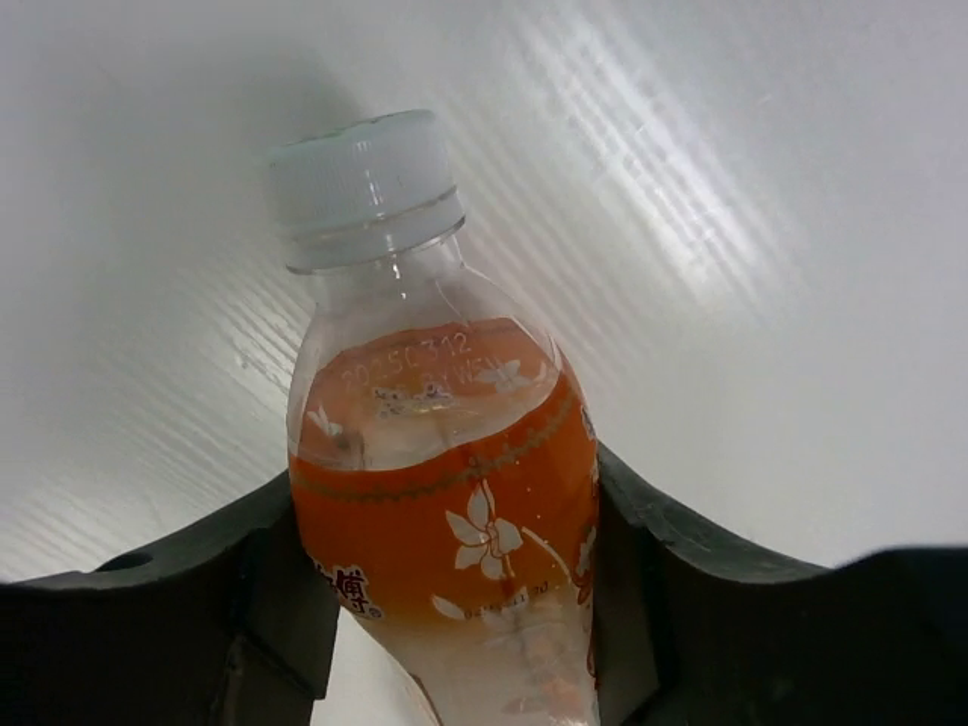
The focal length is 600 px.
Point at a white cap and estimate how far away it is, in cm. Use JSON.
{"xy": [365, 192], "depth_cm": 10.7}
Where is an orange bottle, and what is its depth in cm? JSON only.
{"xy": [445, 472], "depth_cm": 8.9}
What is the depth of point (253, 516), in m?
0.093
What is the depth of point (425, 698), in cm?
11.4
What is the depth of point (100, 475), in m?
0.165
